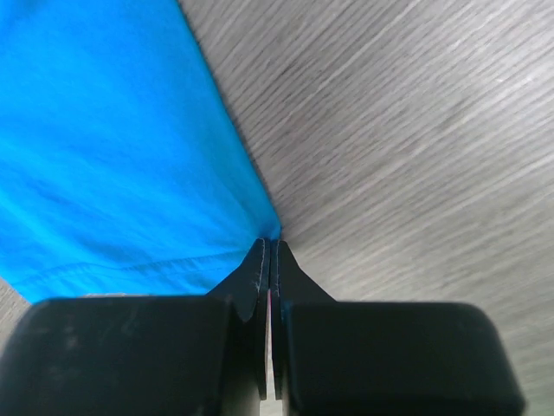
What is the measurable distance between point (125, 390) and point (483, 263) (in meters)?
0.145

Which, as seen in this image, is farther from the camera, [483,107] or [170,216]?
[170,216]

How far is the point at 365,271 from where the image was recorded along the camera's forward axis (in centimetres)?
15.0

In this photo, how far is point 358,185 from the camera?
132 millimetres

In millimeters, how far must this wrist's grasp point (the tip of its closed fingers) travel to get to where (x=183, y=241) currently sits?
41

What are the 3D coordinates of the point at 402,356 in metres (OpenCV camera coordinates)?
(0.012, 0.014, 0.031)

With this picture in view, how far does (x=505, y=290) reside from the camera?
0.141 metres

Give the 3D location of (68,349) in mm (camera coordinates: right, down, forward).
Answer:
(-20, 13, 32)

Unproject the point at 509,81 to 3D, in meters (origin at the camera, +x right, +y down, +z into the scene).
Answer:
(0.073, -0.040, 0.105)

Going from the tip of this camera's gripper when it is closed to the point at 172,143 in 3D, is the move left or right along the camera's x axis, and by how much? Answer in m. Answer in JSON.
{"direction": "left", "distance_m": 0.039}

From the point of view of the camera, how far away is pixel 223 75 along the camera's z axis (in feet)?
0.399

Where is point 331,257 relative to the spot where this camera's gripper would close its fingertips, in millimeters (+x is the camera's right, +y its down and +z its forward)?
(26, 4, 1)

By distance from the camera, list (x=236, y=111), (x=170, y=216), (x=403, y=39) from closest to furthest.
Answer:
(x=403, y=39) < (x=236, y=111) < (x=170, y=216)

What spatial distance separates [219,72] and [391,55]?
0.059 metres

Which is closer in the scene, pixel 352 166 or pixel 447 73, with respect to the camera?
pixel 447 73

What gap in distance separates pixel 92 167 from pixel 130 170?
1.8cm

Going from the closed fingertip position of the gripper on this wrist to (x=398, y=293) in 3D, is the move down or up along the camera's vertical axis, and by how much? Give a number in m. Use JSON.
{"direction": "down", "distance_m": 0.021}

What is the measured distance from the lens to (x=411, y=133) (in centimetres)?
11.9

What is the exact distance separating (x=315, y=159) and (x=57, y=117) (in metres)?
0.106

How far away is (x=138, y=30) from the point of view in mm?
116

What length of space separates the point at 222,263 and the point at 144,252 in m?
0.039

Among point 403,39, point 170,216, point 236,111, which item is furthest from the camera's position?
point 170,216

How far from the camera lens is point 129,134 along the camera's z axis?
0.135 m

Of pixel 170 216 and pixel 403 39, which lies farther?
pixel 170 216

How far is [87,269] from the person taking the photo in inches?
6.83

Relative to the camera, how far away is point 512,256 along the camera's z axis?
0.437 feet

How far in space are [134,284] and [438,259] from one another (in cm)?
14.3
